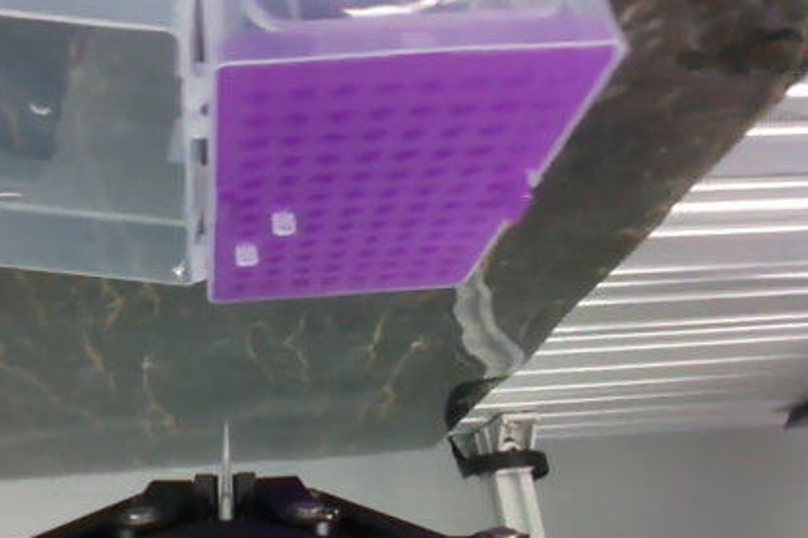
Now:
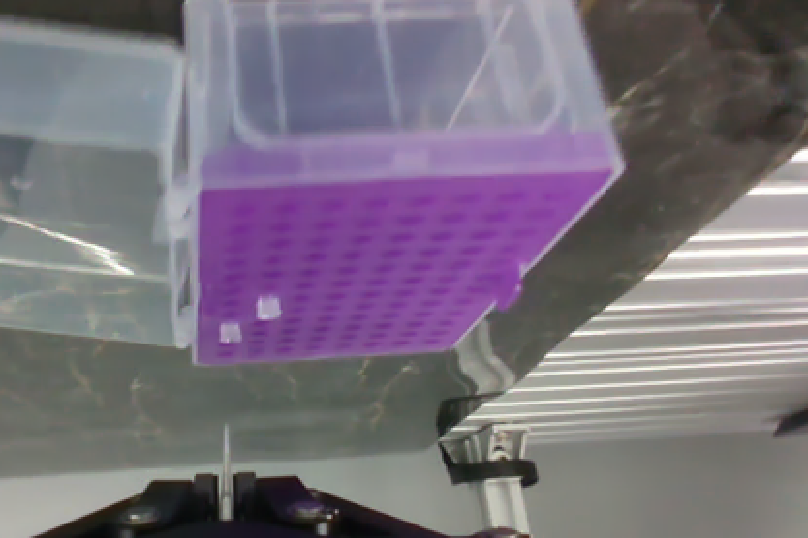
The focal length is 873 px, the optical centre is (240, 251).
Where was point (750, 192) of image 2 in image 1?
[750, 132]
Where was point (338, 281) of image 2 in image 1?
[349, 192]
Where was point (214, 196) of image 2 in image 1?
[231, 74]
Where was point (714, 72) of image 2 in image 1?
out of view
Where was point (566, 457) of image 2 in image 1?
[578, 453]
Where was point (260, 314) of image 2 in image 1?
[276, 230]
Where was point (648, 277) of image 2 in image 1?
[653, 234]
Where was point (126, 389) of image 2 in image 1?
[137, 370]
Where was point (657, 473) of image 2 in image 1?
[669, 470]
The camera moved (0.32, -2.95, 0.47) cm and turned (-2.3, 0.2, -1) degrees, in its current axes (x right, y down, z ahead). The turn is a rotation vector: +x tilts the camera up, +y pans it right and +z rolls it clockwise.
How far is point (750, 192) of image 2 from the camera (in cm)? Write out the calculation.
Match in image 1: (750, 132)
Lens distortion: small
Corrected for the turn = (750, 132) rotated by (2.3, -0.2, 1) degrees = (751, 105)
Disparity in y = 105 - 192 = -87 px
Pixels from centre = 105 - 251 = -146 px
Depth = (focal length * move down - pixels from centre * move ahead) / disparity = (873 * (-2.95) - (-146) * 0.47) / (-87) = (-2575.35 - (-68.62)) / (-87) = -2506.73 / (-87) = 28.8 cm
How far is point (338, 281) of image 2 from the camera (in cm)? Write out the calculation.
Match in image 1: (349, 192)
Lens distortion: small
Corrected for the turn = (349, 192) rotated by (2.3, -0.2, 1) degrees = (348, 159)
Disparity in y = 159 - 281 = -122 px
Pixels from centre = 159 - 251 = -92 px
Depth = (focal length * move down - pixels from centre * move ahead) / disparity = (873 * (-2.95) - (-92) * 0.47) / (-122) = (-2575.35 - (-43.24)) / (-122) = -2532.11 / (-122) = 20.8 cm
